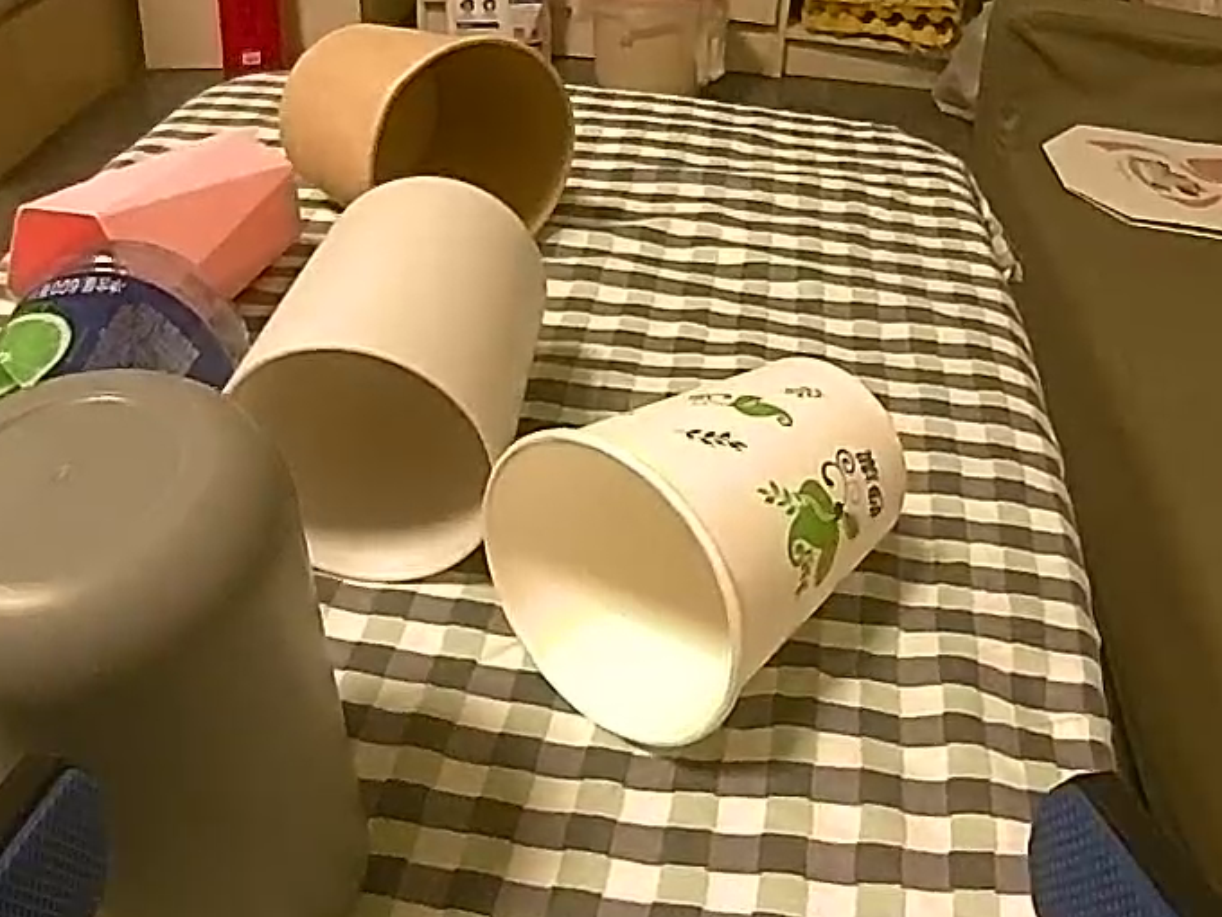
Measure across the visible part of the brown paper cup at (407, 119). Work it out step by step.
Real size ≈ 11.3 cm
Endpoints: (280, 102), (572, 142)
Size in pixels = √((572 − 280)² + (142 − 102)²) = 295 px
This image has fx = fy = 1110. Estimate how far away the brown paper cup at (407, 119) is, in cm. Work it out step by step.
Distance = focal length × real size ÷ size in pixels = 1110 × 11.3 ÷ 295 = 42.5 cm
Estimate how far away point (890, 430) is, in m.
0.255
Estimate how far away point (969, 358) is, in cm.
36.5
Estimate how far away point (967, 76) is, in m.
1.886
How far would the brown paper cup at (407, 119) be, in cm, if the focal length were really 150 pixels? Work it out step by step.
Distance = focal length × real size ÷ size in pixels = 150 × 11.3 ÷ 295 = 5.7 cm
